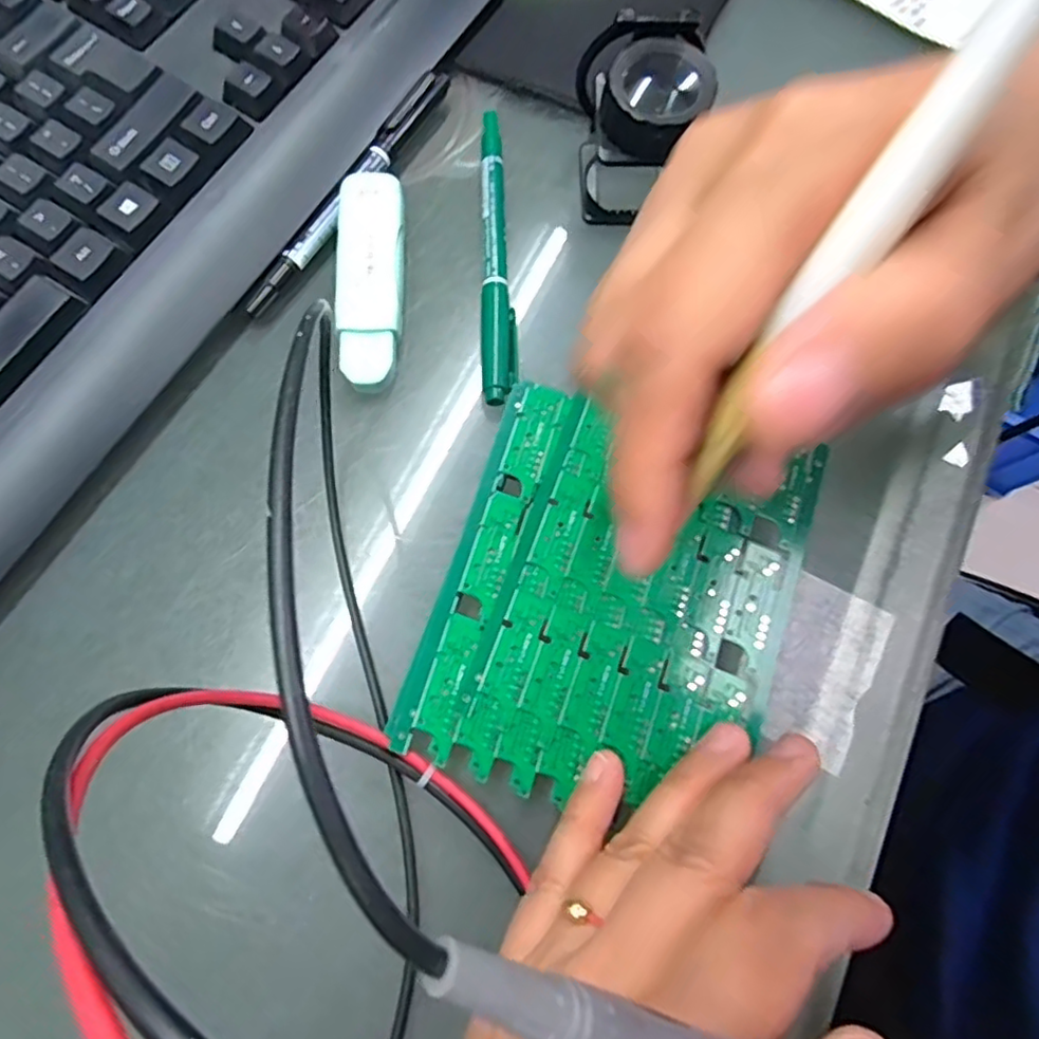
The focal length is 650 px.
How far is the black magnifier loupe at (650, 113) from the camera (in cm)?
25.8
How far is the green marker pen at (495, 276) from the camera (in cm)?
26.6
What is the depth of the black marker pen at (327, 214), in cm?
27.3
